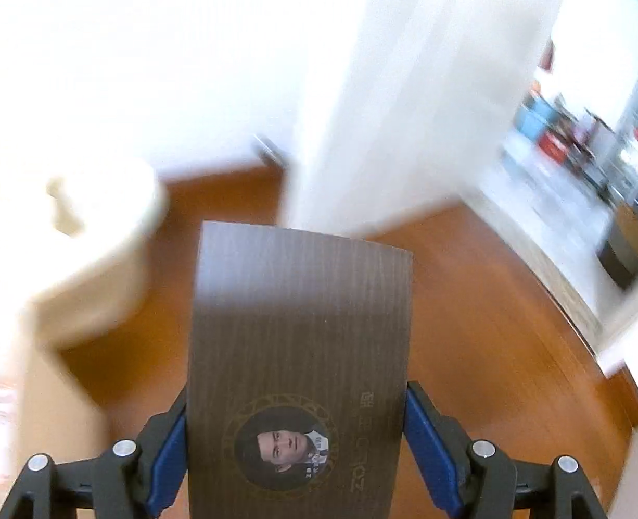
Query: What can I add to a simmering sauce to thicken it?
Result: A cornstarch and water slurry
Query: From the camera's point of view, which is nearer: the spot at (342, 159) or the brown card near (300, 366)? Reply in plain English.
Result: The brown card near (300, 366).
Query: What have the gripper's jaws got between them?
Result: A brown rectangular item with a portrait
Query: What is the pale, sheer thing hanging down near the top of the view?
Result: It looks like a white curtain.
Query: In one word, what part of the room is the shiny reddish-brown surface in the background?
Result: Floor
